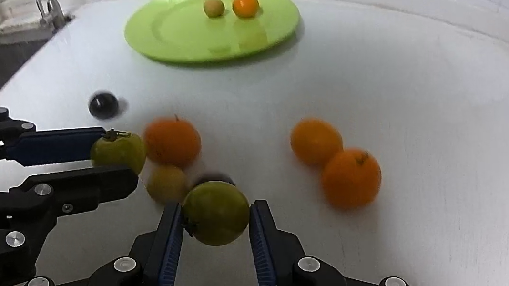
Considering only the image's vertical axis, the way the smooth green fruit seen at <215, 212> lies from the lime-green plate seen at <164, 31> is down.
to get centred horizontally in the frame, the lime-green plate seen at <164, 31> needs to go right.
The lone dark fruit seen at <103, 104> sits, compared with the smooth green fruit seen at <215, 212>, to the left in the photo.
In image terms, the vertical direction the lone dark fruit seen at <103, 104> must move to reach the small yellow-brown fruit seen at <167, 184> is down.
Pushing the small yellow-brown fruit seen at <167, 184> to the lime-green plate seen at <164, 31> moves it, in depth from the camera, farther
the depth move for the lone dark fruit seen at <103, 104> to reach the smooth green fruit seen at <215, 212>, relative to the camera, is closer
To be horizontally centred in the photo, the small yellow-brown fruit seen at <167, 184> would need to move right.
